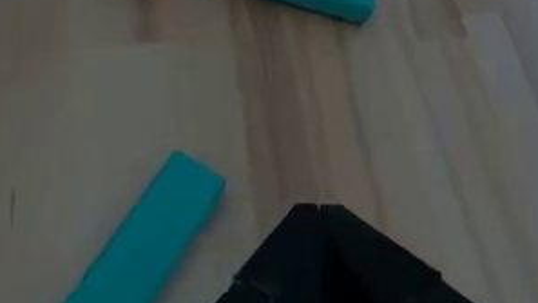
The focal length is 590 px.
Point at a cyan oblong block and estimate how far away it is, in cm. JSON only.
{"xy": [138, 249], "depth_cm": 20.5}
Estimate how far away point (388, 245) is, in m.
0.085
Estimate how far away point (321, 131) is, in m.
0.252
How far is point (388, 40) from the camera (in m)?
0.279
